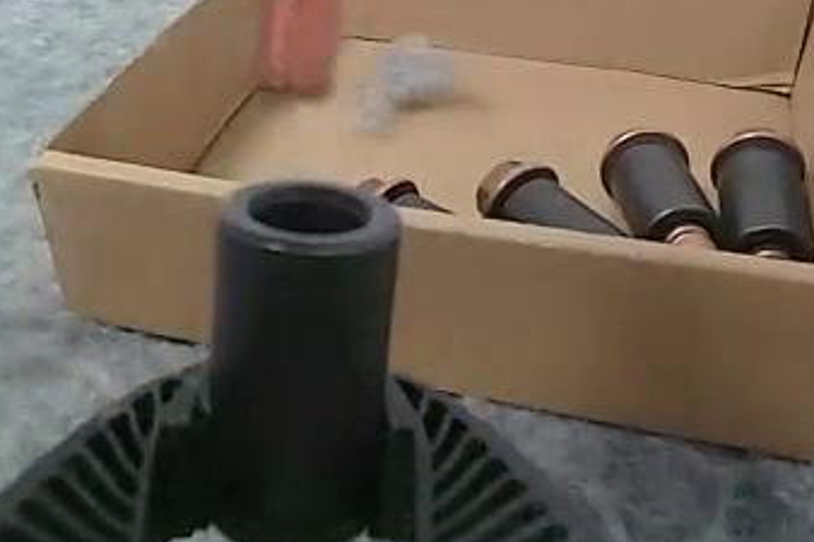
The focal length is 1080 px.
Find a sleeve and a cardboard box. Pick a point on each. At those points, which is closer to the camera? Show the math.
Sleeve: at (304, 367), depth ≈ 10.5 cm
Cardboard box: at (531, 316), depth ≈ 19.6 cm
Comparison: 10.5 < 19.6
Closer: sleeve
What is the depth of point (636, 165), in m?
0.251
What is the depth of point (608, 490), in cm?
19.3
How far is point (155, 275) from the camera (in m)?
0.222
